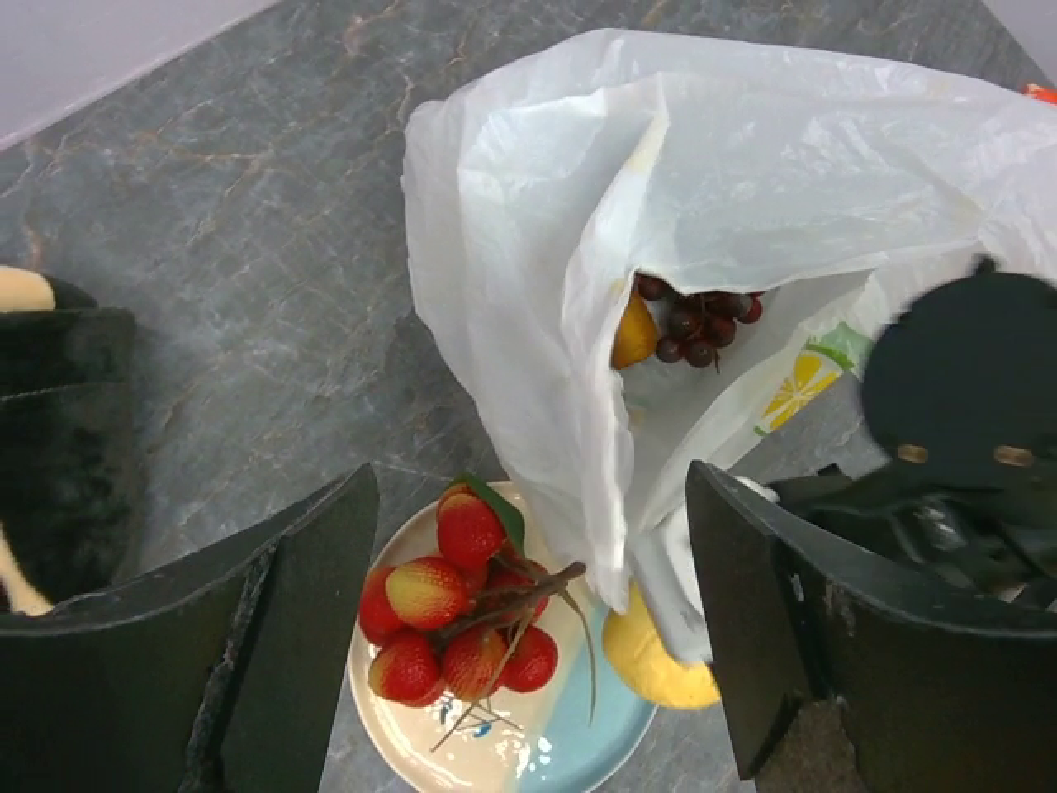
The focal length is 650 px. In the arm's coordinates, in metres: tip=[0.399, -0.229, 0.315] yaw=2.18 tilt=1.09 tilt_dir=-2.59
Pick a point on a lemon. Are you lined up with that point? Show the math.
Lemon: pixel (669, 684)
Going straight down, the gripper lands at: (493, 511)
Gap right in the image: about 0.096 m
Gap up in the image: about -0.090 m
Image right, in the arm's axes = (cos(yaw), sin(yaw)) = (cos(2.18), sin(2.18)) = (-0.572, 0.820)
Image up, in the arm's axes = (-sin(yaw), cos(yaw)) = (-0.820, -0.572)
Move = gap right * image right + gap up * image up = 0.096 * (-0.572, 0.820) + (-0.090) * (-0.820, -0.572) = (0.019, 0.130) m
New position = tip + move = (0.399, -0.229) + (0.019, 0.130) = (0.418, -0.099) m
Length of the move = sqrt(0.019^2 + 0.130^2) = 0.131 m
Lined up (within 0.02 m)? 0.131 >= 0.02, so no
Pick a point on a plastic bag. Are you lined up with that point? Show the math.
Plastic bag: pixel (702, 164)
Going straight down, the gripper lands at: (493, 511)
Gap right in the image: about 0.108 m
Gap up in the image: about 0.183 m
Image right, in the arm's axes = (cos(yaw), sin(yaw)) = (cos(2.18), sin(2.18)) = (-0.572, 0.820)
Image up, in the arm's axes = (-sin(yaw), cos(yaw)) = (-0.820, -0.572)
Move = gap right * image right + gap up * image up = 0.108 * (-0.572, 0.820) + 0.183 * (-0.820, -0.572) = (-0.212, -0.016) m
New position = tip + move = (0.399, -0.229) + (-0.212, -0.016) = (0.187, -0.245) m
Length of the move = sqrt((-0.212)^2 + (-0.016)^2) = 0.213 m
Lined up (within 0.02 m)? 0.213 >= 0.02, so no
